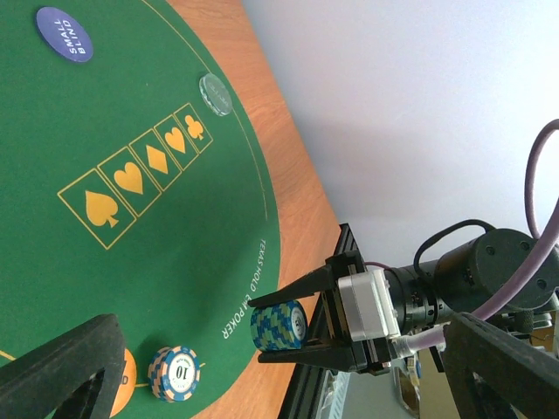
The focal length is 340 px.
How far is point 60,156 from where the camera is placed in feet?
0.844

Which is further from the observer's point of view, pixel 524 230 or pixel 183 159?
pixel 524 230

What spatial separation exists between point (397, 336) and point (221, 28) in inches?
21.87

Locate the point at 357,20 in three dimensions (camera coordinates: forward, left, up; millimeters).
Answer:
(681, -163, 382)

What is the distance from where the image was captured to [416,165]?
0.762 m

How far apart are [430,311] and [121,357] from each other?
0.265m

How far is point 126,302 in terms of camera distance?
270mm

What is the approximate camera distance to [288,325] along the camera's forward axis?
0.889 feet

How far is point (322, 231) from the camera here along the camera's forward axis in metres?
0.716

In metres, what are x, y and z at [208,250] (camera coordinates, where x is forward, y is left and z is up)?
(0.376, 0.075, -0.044)

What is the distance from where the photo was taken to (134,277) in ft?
0.932

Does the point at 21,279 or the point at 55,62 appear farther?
the point at 55,62

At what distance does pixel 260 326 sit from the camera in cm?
28.3

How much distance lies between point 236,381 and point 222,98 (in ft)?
1.219

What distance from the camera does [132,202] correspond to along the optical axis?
0.304 m

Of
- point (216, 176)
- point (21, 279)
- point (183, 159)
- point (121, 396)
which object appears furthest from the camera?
point (216, 176)

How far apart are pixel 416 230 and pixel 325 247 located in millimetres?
274

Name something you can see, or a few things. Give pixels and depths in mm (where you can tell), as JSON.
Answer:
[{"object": "purple Small Blind disc", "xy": [65, 32], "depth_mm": 289}, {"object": "printed suit boxes", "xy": [144, 175], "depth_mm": 326}, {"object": "clear disc", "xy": [216, 93]}]
